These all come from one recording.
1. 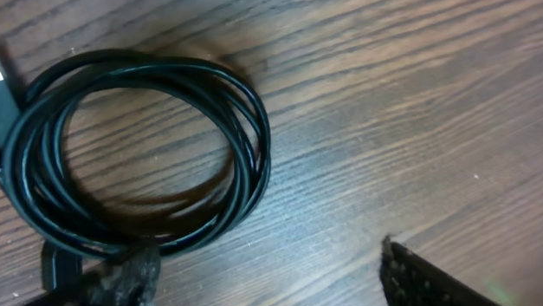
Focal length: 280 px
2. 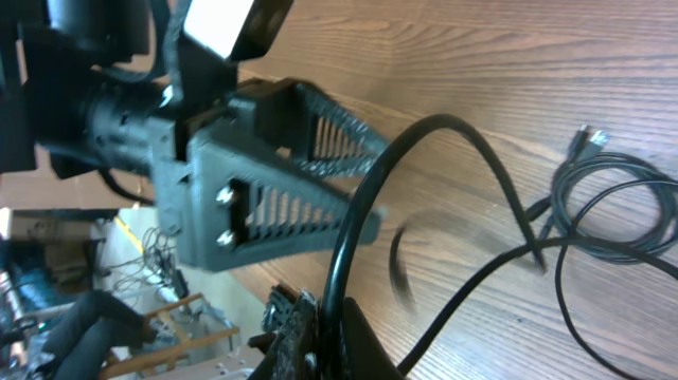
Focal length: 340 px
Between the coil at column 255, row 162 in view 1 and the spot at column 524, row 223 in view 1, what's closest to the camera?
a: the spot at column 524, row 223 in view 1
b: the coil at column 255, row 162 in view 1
b
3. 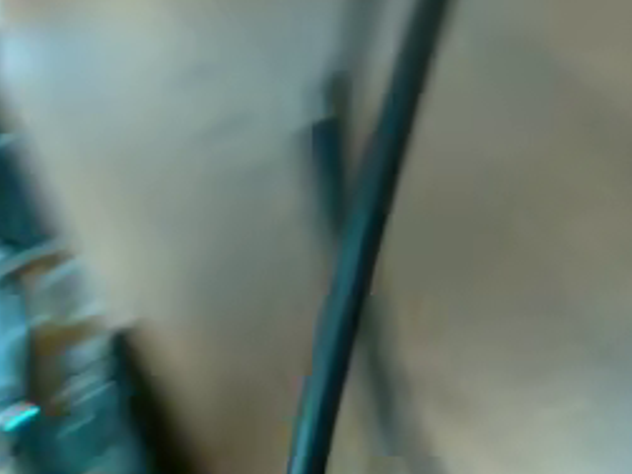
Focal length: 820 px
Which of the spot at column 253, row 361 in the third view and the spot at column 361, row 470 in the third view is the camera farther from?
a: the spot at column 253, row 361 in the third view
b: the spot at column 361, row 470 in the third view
a
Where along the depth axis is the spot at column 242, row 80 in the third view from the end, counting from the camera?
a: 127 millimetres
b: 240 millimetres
a
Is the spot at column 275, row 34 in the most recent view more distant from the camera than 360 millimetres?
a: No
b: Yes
a
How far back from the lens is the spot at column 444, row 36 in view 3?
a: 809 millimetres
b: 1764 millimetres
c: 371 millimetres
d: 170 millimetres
d
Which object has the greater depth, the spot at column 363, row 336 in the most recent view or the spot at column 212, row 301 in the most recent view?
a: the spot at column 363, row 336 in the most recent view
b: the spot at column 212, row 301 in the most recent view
b
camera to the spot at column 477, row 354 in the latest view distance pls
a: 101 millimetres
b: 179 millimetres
b
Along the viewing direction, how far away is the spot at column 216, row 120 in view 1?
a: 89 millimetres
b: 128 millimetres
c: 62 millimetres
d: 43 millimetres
b
